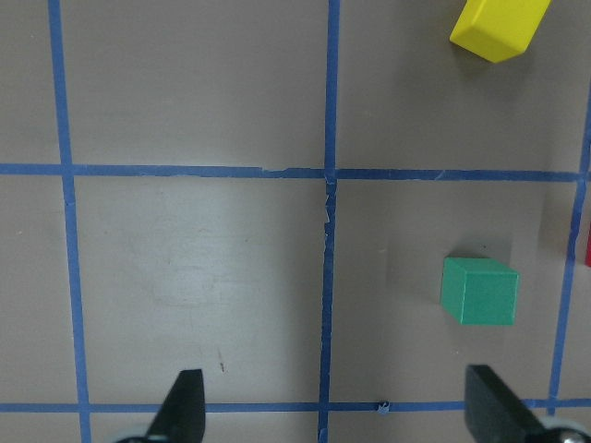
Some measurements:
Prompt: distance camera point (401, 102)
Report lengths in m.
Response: 0.392

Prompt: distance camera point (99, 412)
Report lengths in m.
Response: 0.435

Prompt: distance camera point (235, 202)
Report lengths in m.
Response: 0.402

